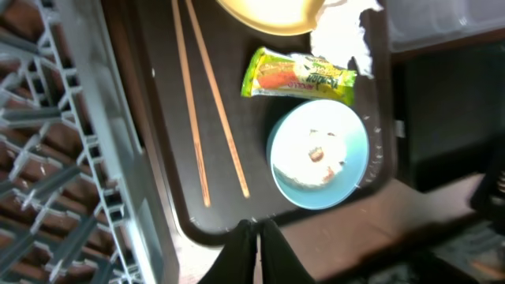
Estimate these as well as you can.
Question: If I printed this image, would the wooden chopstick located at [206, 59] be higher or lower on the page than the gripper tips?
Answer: Higher.

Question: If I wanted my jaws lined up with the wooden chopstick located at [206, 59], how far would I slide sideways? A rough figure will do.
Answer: Left: 50 mm.

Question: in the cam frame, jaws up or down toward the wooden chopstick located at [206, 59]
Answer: Up.

